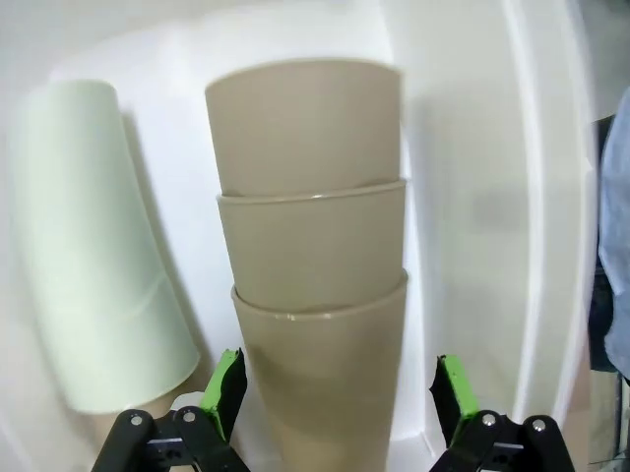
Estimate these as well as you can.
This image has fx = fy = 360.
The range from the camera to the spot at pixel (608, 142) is 31.2 cm.
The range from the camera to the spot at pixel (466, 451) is 8.2 cm.
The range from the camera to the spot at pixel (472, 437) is 8.7 cm.
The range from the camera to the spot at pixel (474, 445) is 8.3 cm.
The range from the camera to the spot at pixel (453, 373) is 12.1 cm.
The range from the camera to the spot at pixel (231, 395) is 12.5 cm.
